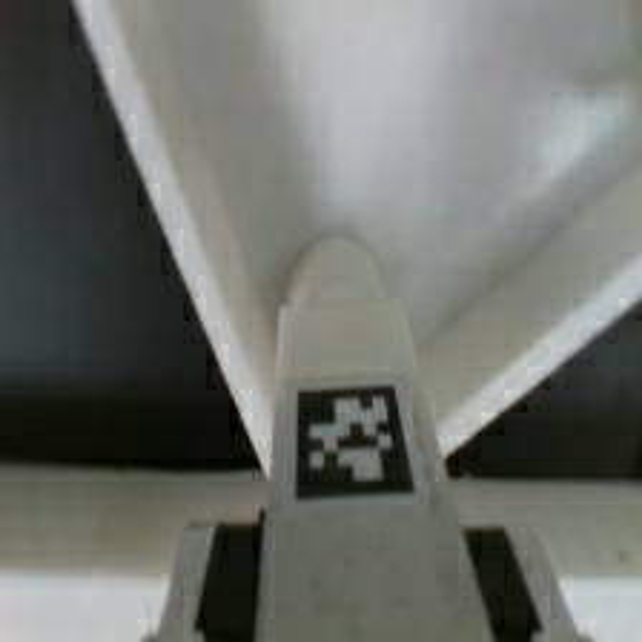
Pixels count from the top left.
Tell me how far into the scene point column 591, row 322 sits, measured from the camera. 12 cm
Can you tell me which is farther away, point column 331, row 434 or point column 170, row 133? point column 170, row 133
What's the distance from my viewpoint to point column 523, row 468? 16 cm
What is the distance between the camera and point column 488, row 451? 16 cm
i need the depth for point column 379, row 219 14 cm
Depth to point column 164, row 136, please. 11 cm
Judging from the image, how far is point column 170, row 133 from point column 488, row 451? 12 cm
